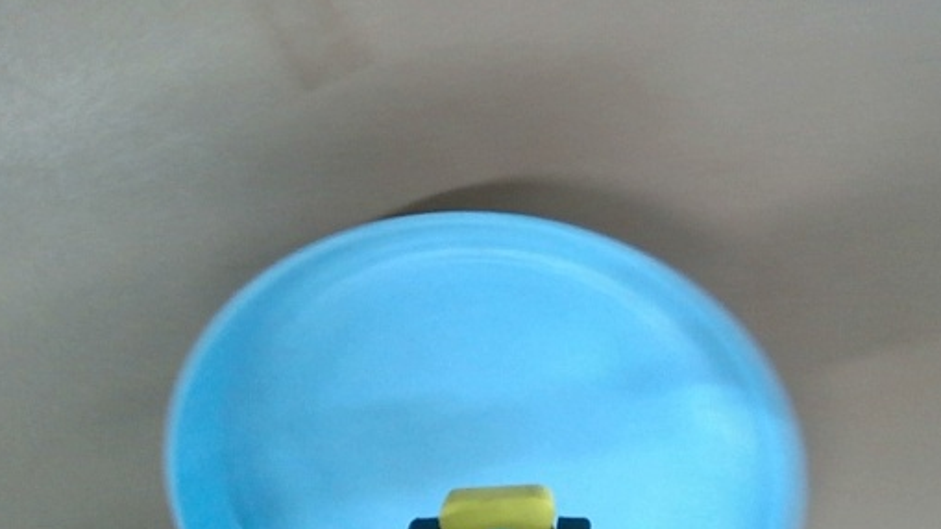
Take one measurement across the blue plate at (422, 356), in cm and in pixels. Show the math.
True span ≈ 18.5 cm
Opposite edges: (170, 433), (792, 416)
Apparent span = √((792 − 170)² + (433 − 416)²) = 622 px
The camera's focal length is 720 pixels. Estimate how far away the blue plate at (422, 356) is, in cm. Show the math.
Depth = focal length × true span / apparent span = 720 × 18.5 / 622 = 21.4 cm
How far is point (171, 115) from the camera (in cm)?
20.4
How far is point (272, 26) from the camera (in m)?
0.19
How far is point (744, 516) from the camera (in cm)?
23.5
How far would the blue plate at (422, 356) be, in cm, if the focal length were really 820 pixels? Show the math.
Depth = focal length × true span / apparent span = 820 × 18.5 / 622 = 24.4 cm
